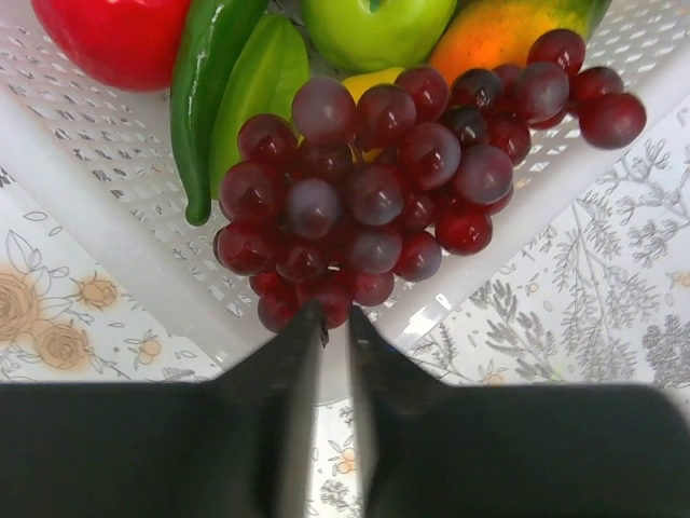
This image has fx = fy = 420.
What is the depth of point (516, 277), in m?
0.275
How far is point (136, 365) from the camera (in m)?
0.256
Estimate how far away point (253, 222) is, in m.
0.137
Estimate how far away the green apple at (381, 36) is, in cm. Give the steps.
True span ≈ 6.0 cm
Edge pixels: (311, 36), (440, 36)
Apparent span = 440 - 311 = 129 px
Depth = focal length * true span / apparent span = 420 * 6.0 / 129 = 19.5 cm
